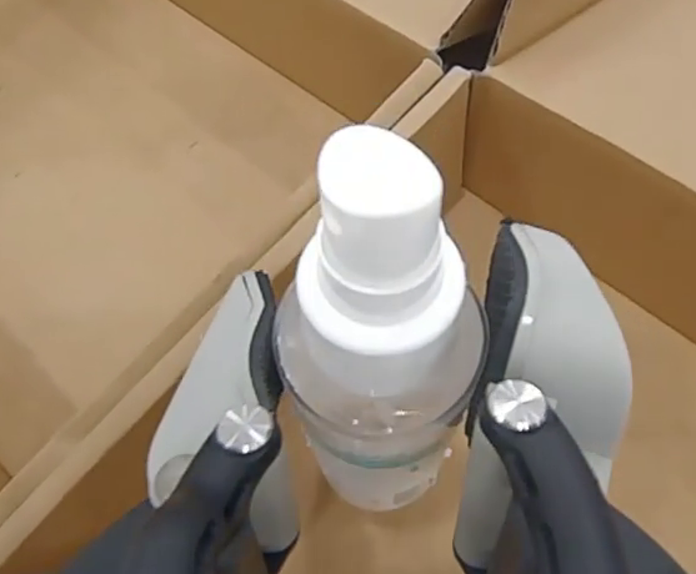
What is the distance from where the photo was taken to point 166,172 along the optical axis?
0.275 meters

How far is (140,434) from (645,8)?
0.814ft

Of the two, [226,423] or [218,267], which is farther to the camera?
[218,267]

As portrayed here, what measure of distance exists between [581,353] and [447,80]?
125 millimetres

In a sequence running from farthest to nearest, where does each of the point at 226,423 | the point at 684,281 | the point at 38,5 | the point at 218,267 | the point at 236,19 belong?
the point at 38,5 > the point at 236,19 > the point at 218,267 > the point at 684,281 > the point at 226,423

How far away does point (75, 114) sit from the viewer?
29.5 centimetres

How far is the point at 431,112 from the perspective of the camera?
18.9 centimetres

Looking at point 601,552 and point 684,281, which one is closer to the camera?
point 601,552

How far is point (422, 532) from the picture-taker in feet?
0.672

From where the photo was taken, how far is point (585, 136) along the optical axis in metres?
0.181

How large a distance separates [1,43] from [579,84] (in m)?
0.294

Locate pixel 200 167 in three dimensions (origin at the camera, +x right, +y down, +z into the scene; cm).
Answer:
(-6.8, -5.4, 27.3)

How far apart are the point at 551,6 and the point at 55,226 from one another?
22.4 centimetres

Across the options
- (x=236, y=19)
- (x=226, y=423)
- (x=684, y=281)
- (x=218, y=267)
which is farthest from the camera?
(x=236, y=19)

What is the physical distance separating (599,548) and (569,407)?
30 mm

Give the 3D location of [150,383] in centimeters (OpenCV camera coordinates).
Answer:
(-5.6, 2.7, 17.1)

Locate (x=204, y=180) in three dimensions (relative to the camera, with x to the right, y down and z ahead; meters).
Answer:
(-0.065, -0.048, 0.270)

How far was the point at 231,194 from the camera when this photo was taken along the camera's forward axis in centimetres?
26.6

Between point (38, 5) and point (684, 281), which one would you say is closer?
point (684, 281)

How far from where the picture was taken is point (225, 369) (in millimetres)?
104

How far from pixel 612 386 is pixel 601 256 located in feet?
0.445

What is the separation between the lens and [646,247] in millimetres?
197

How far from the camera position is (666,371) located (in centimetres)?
21.2
